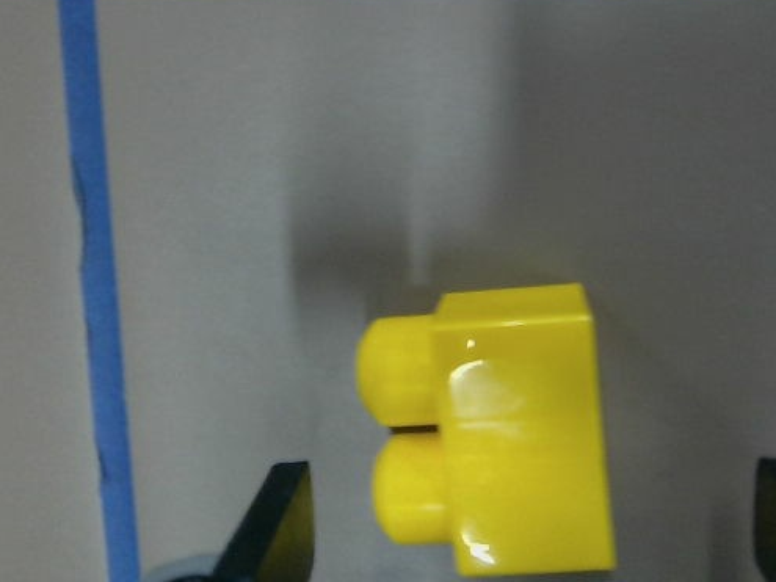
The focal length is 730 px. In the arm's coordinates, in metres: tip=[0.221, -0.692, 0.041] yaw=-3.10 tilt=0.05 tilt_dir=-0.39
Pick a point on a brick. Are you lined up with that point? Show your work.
Brick: at (502, 433)
Spot straight below the gripper: (536, 457)
Error right in the picture ≈ -0.008 m
Error up in the picture ≈ 0.007 m
Picture right, in the arm's axes = (cos(yaw), sin(yaw)) = (cos(-3.10), sin(-3.10)) = (-0.999, -0.042)
Picture up, in the arm's axes = (-sin(yaw), cos(yaw)) = (0.042, -0.999)
Move = error right × picture right + error up × picture up = -0.008 × (-0.999, -0.042) + 0.007 × (0.042, -0.999) = (0.008, -0.007) m
Goal = tip + move = (0.221, -0.692) + (0.008, -0.007) = (0.229, -0.699) m
Length of the move = √(0.008² + (-0.007)²) = 0.011 m
Lined up (within 0.02 m)? 0.011 < 0.02, so yes
